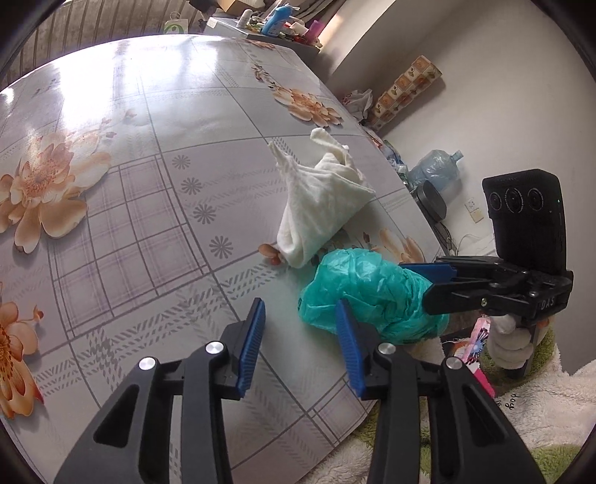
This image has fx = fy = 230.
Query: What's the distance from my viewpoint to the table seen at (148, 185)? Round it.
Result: ~13 cm
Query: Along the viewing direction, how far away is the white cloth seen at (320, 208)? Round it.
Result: ~16 cm
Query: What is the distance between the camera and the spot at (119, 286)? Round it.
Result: ~9 cm
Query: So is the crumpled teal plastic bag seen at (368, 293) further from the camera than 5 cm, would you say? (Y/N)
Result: Y
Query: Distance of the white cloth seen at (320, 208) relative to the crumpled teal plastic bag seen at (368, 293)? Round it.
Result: ~7 cm
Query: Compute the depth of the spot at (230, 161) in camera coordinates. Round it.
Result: ~17 cm
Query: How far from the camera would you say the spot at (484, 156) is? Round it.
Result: ~111 cm
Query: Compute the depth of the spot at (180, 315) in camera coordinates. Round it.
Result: ~11 cm
